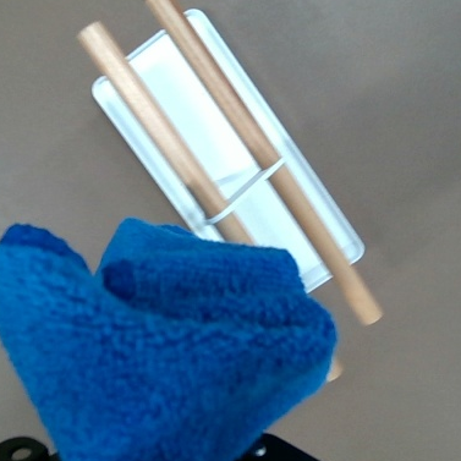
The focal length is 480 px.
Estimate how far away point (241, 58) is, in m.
0.374
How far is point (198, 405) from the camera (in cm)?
9.3
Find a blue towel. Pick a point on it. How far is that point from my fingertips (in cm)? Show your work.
Where the fingertips would meet: pixel (153, 398), depth ≈ 16.4 cm
Blue towel: pixel (159, 361), depth ≈ 9.3 cm
Forward = object depth - fingertip depth = 9.3 - 16.4 = -7.1 cm
Right of the fingertips ≈ 0.6 cm
Down from the fingertips ≈ -3.4 cm
Distance = √(forward² + right² + down²) = √((-7.1)² + 0.6² + (-3.4)²) = 7.9 cm
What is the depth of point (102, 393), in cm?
9.4
